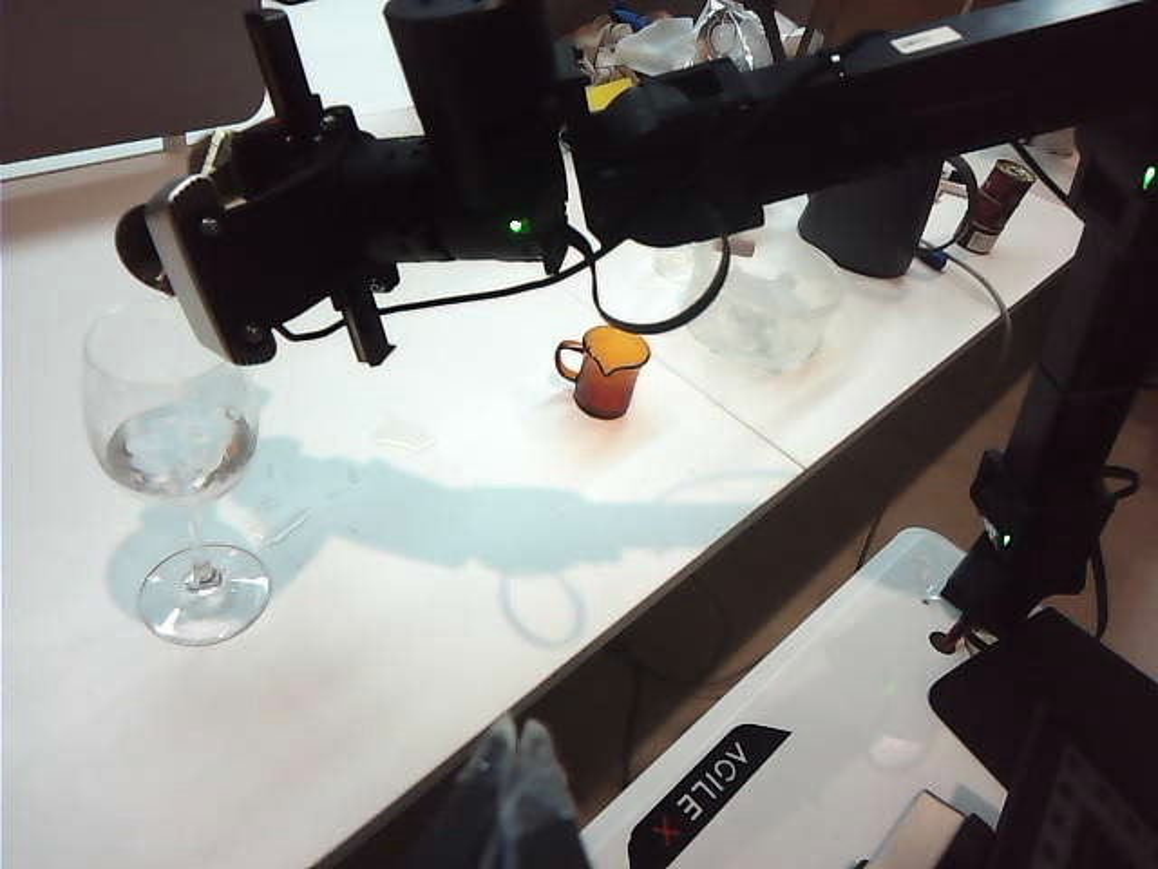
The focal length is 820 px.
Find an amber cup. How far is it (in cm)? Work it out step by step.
Position in the image: (617, 353)
Opposite edges: (580, 407), (613, 328)
Size in pixels = √((613 - 580)² + (407 - 328)²) = 86 px
Physical size ≈ 7.3 cm
Depth = focal length × physical size / size in pixels = 820 × 7.3 / 86 = 69.6 cm
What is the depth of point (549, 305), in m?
0.816
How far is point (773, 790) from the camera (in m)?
0.506
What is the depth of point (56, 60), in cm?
71.7
